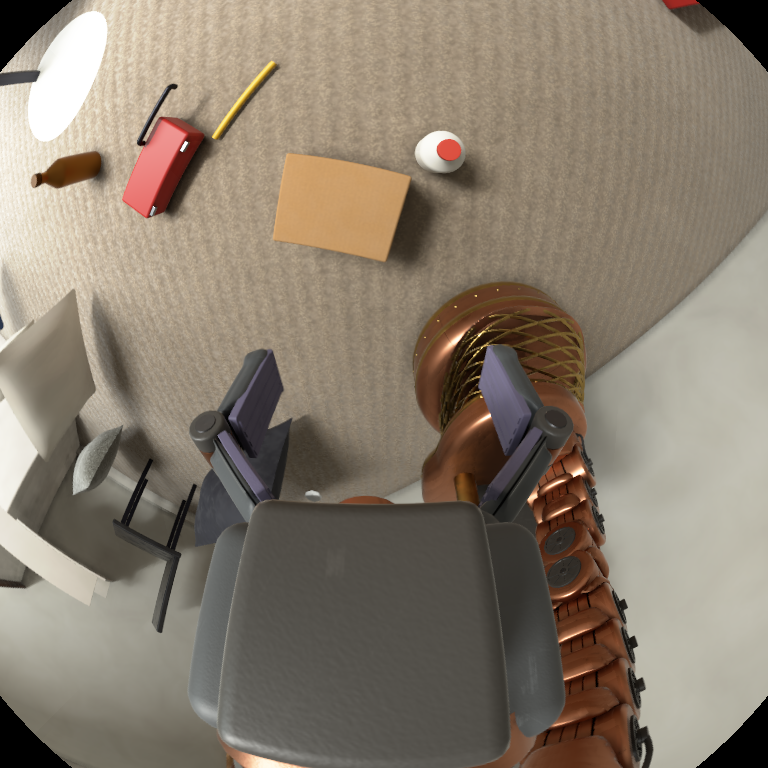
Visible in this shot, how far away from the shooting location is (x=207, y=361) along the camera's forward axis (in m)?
0.977

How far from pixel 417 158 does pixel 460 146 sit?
0.122 m

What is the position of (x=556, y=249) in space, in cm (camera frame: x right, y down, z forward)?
(50.7, -39.5, 71.3)

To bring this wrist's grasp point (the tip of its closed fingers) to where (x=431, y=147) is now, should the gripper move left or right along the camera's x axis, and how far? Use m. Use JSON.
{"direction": "right", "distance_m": 0.097}

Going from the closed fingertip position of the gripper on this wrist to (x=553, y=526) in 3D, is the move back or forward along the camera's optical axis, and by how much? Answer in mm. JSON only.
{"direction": "forward", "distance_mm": 284}

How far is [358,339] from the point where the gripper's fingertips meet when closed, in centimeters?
80.9

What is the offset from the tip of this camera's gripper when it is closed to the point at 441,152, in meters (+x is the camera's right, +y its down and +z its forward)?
(0.111, -0.430, 0.302)

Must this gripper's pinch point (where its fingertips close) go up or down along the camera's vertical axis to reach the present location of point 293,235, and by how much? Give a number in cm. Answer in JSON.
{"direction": "up", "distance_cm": 31.1}

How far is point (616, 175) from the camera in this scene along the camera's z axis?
1.733 feet

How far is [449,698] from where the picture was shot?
0.017 meters

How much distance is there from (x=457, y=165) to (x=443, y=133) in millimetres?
78

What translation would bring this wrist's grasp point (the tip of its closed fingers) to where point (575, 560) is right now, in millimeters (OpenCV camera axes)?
(267, 252, 166)

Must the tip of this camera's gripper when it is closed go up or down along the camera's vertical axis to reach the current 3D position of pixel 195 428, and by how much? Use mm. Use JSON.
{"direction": "down", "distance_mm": 24}

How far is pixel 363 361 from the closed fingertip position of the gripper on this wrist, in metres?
0.855

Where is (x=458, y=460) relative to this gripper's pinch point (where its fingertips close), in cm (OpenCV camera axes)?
(16.6, 17.6, 49.2)

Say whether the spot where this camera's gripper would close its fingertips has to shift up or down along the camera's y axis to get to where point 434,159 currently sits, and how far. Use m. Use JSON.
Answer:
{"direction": "up", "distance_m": 0.448}

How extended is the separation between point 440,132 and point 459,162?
0.078m

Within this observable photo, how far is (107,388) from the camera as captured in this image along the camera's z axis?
42.04 inches

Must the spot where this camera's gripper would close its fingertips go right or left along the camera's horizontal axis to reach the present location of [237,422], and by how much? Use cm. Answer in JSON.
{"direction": "left", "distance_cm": 5.0}

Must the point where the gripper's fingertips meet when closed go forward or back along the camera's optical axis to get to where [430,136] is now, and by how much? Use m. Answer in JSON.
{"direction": "forward", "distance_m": 0.322}
